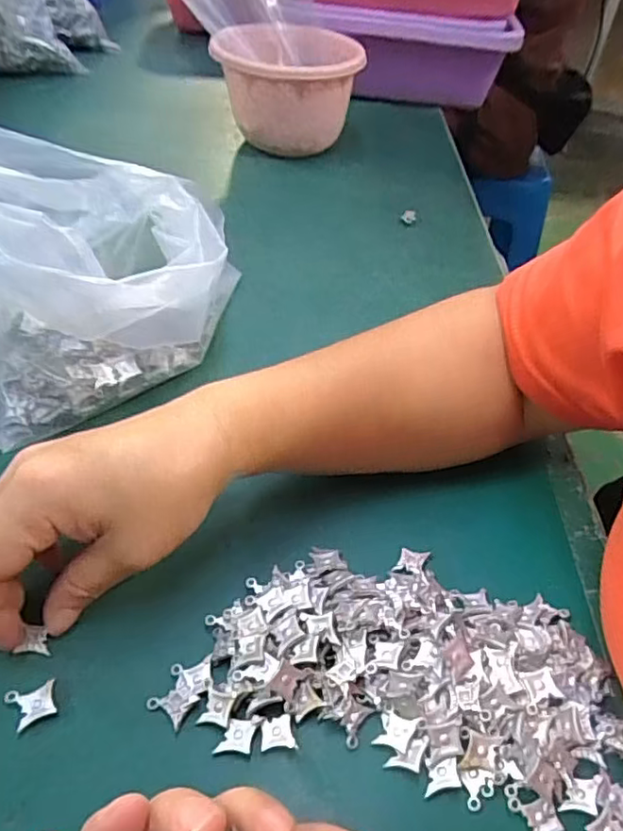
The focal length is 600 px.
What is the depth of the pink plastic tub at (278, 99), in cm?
62.5
